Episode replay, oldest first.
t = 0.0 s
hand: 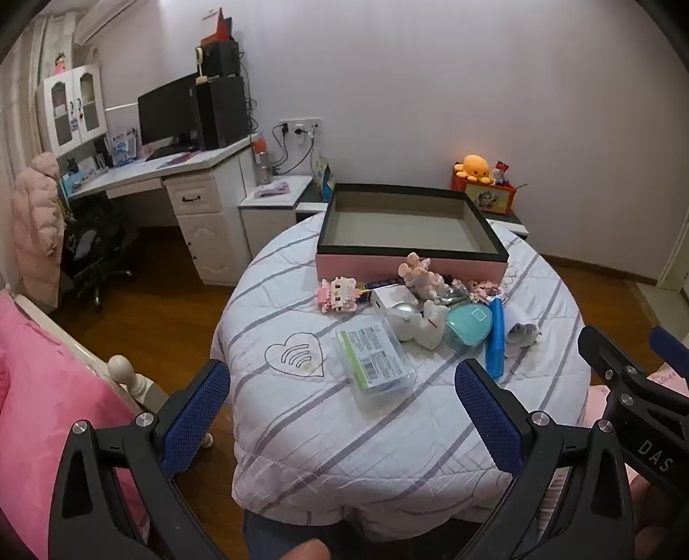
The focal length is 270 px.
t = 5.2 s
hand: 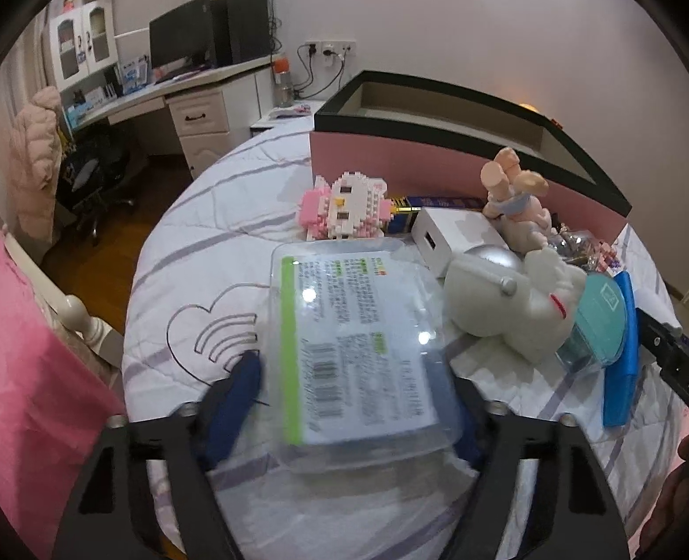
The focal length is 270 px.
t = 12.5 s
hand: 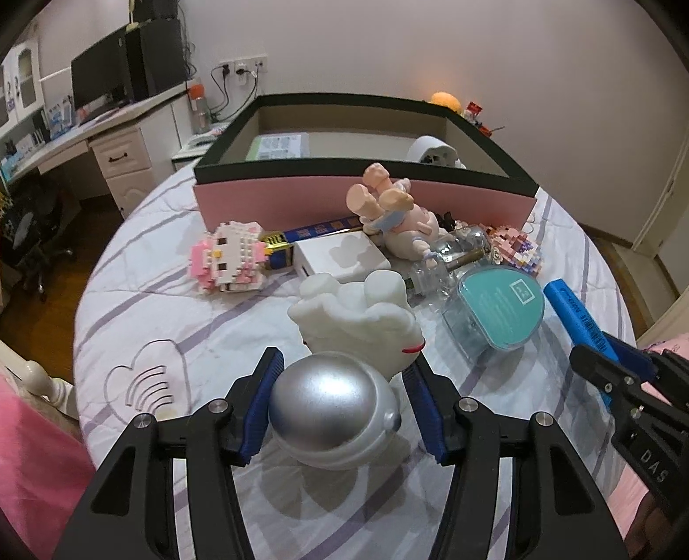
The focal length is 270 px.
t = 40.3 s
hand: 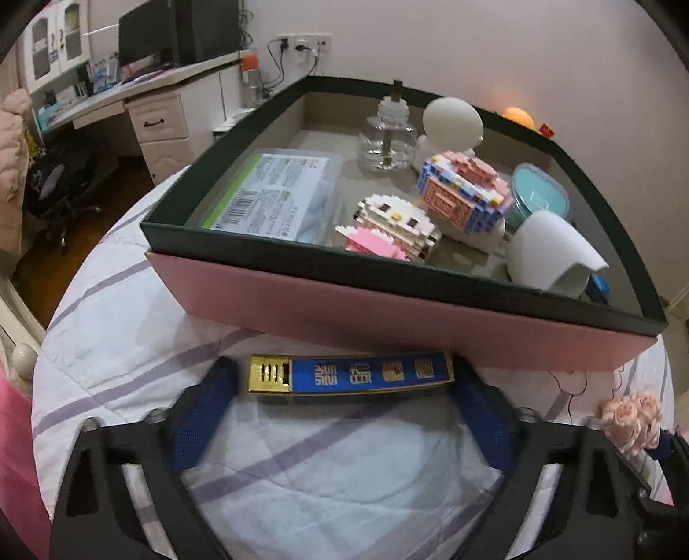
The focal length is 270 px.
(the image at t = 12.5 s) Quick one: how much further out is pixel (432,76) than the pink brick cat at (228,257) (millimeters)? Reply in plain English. It's 831 millimeters deeper.
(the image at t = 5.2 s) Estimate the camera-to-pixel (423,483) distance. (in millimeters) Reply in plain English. Around 80 millimeters.
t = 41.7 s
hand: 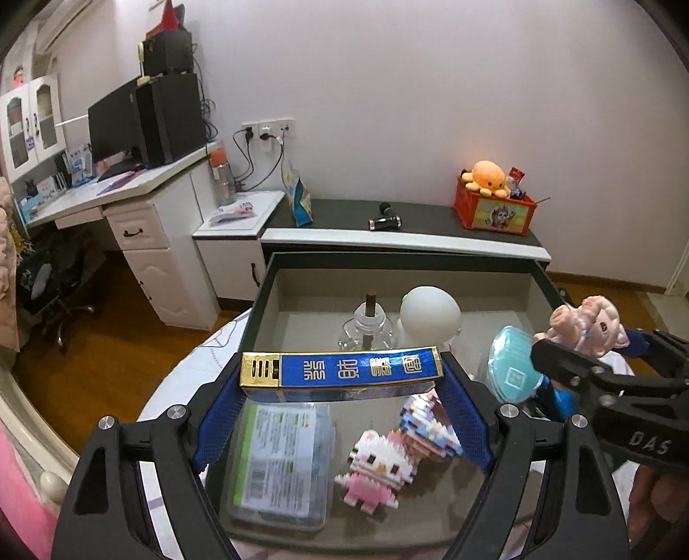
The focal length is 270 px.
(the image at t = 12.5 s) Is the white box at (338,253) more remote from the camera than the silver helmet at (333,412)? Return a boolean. True
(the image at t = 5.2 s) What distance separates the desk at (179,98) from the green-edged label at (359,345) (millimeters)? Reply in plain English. 1205 millimeters or so.
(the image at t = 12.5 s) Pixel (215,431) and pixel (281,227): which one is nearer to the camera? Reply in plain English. Pretty sure it's pixel (215,431).
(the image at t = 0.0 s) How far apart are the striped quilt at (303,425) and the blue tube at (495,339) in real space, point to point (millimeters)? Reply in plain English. Roughly 231 millimeters in a straight line.
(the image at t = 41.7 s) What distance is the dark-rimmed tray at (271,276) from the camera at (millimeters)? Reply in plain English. About 237 millimeters.
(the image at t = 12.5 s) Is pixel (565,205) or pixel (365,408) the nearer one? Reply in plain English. Pixel (365,408) is in front.
